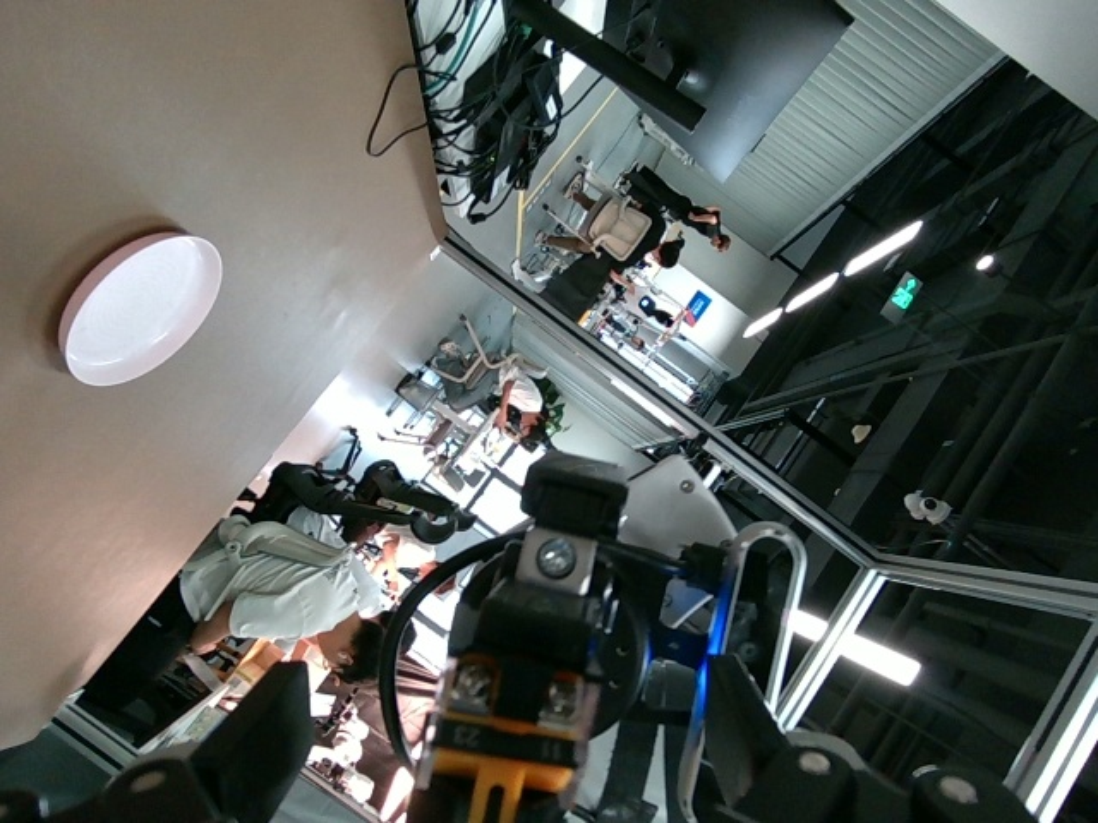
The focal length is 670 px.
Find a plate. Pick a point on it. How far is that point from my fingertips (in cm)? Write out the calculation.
Where the fingertips would meet: at (512, 670), depth ≈ 16.4 cm
Plate: at (146, 299), depth ≈ 66.4 cm
Forward = object depth − fingertip depth = 66.4 − 16.4 = 50.0 cm
Right of the fingertips ≈ -40.0 cm
Down from the fingertips ≈ -18.3 cm
Total distance = √(forward² + right² + down²) = √(50.0² + (-40.0)² + (-18.3)²) = 66.6 cm
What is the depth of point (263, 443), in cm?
128.7
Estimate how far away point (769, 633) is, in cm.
24.5
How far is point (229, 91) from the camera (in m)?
0.61
